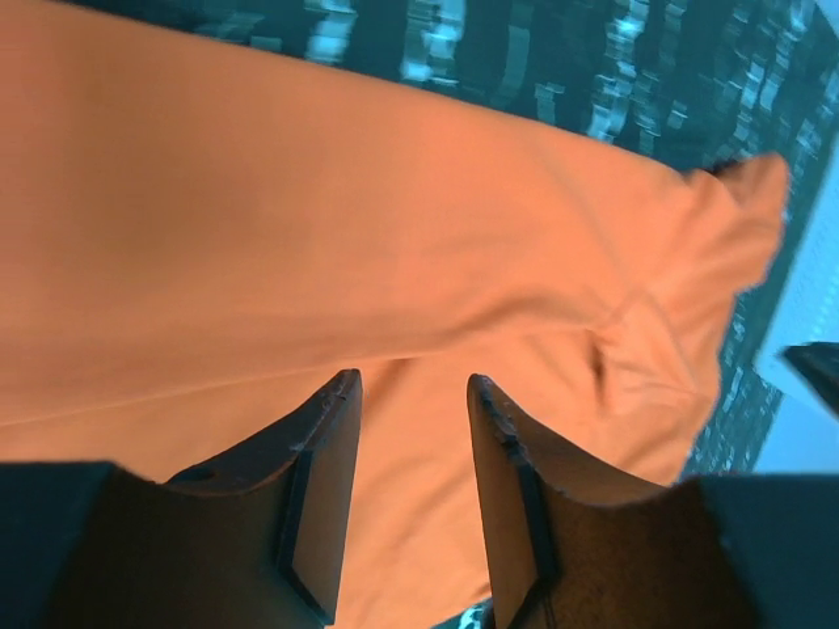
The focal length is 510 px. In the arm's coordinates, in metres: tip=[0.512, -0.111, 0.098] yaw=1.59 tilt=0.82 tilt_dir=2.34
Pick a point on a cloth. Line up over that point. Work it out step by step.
Cloth: pixel (328, 223)
Spot straight below the gripper: (299, 315)
Gap right in the image ≈ 0.015 m
Gap up in the image ≈ 0.036 m
Image right, in the arm's axes = (cos(yaw), sin(yaw)) = (cos(1.59), sin(1.59)) = (-0.019, 1.000)
Image up, in the arm's axes = (-sin(yaw), cos(yaw)) = (-1.000, -0.019)
Move = gap right * image right + gap up * image up = 0.015 * (-0.019, 1.000) + 0.036 * (-1.000, -0.019) = (-0.036, 0.014) m
Target = tip + move = (0.512, -0.111) + (-0.036, 0.014) = (0.476, -0.097) m
Distance to move = sqrt((-0.036)^2 + 0.014^2) = 0.039 m
Lined up already (within 0.02 m)? 0.039 >= 0.02, so no
